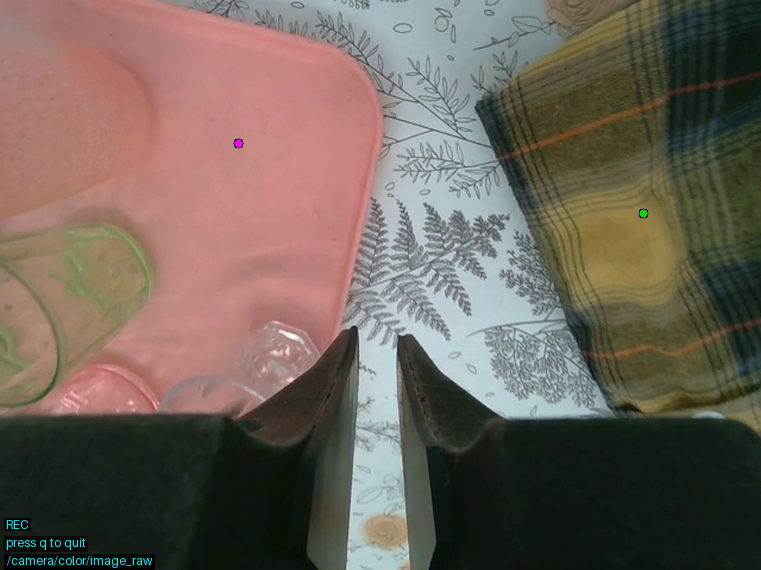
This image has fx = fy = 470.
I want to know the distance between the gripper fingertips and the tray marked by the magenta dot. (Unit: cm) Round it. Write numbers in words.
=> thirteen centimetres
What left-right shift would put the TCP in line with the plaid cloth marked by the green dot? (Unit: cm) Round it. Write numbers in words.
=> ten centimetres right
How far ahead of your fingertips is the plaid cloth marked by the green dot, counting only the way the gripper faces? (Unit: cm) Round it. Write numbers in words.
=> five centimetres
